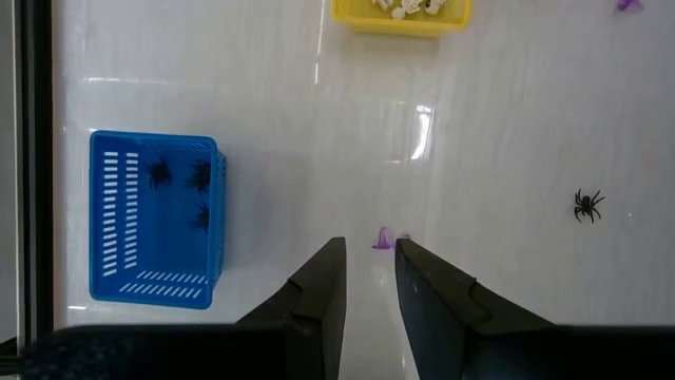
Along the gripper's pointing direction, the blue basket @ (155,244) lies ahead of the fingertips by 21.6cm.
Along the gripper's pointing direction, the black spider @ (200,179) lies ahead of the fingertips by 23.1cm.
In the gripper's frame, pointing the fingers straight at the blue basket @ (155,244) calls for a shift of 20.3cm left and 11.5cm down.
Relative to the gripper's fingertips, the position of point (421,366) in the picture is lower.
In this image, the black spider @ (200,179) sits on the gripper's left.
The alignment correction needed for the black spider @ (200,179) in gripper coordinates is 15.2cm left and 4.9cm down.
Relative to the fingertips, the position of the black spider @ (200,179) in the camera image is higher.
